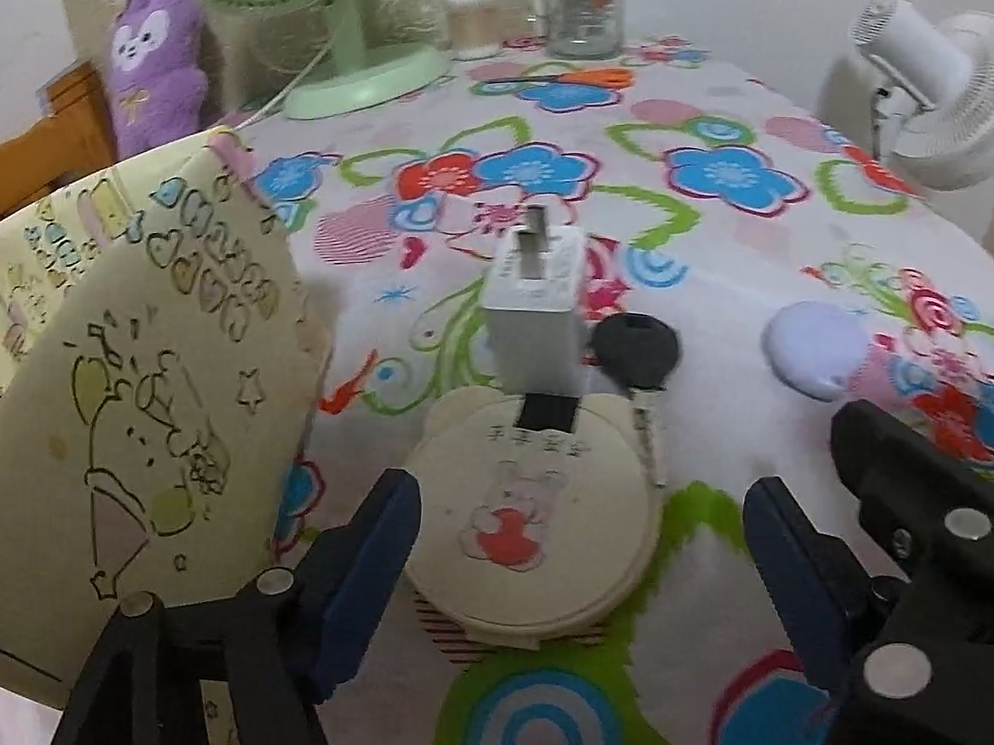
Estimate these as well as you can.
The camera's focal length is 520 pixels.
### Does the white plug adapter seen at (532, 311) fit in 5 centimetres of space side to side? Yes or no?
Yes

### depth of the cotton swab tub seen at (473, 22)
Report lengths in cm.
~46.0 centimetres

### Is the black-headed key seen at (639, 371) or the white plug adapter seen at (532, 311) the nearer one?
The white plug adapter

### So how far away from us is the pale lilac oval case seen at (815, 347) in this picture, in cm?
~17.5 centimetres

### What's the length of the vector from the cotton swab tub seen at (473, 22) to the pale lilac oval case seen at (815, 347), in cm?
~47.6 centimetres

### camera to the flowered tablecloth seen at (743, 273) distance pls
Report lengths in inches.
~8.4 inches

